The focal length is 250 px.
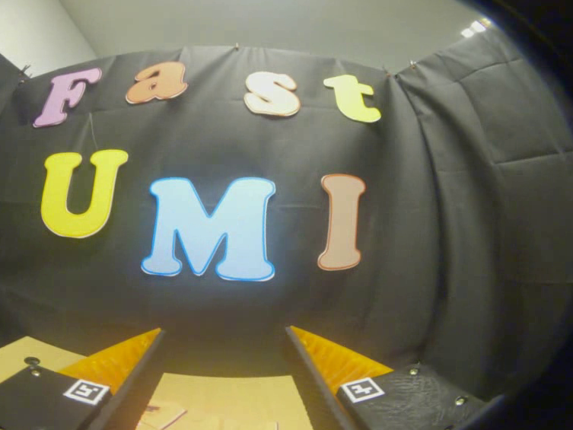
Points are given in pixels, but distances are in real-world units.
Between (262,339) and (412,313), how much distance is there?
1.690 feet

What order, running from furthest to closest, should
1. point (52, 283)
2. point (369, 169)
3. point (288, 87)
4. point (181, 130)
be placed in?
point (288, 87)
point (369, 169)
point (181, 130)
point (52, 283)

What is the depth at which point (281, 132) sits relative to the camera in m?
0.819

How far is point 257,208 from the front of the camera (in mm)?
685

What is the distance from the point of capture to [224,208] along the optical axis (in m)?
0.663

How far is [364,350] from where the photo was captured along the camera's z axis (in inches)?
25.80

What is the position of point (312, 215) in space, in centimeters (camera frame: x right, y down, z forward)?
(7.8, 0.0, 72.1)

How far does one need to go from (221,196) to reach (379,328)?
68.4cm

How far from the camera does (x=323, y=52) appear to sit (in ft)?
4.359

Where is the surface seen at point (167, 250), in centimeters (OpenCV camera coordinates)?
(-31.6, 11.0, 59.2)

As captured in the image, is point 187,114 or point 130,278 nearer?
point 130,278

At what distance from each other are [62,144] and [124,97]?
0.328 m

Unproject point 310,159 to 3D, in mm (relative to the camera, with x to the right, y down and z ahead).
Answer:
(84, -207, 791)

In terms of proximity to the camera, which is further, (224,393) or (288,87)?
(288,87)

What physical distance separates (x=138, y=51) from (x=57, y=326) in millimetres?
1556

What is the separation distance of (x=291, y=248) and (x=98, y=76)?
119.7 centimetres

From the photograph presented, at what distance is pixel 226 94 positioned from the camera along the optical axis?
84.8 cm

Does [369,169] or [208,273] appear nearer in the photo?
[208,273]

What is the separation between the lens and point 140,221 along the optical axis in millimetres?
601

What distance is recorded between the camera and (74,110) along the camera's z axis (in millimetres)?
618

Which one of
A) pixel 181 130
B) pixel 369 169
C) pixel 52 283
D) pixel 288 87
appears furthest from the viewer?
pixel 288 87

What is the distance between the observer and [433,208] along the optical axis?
0.797m

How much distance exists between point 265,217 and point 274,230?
5.1 cm
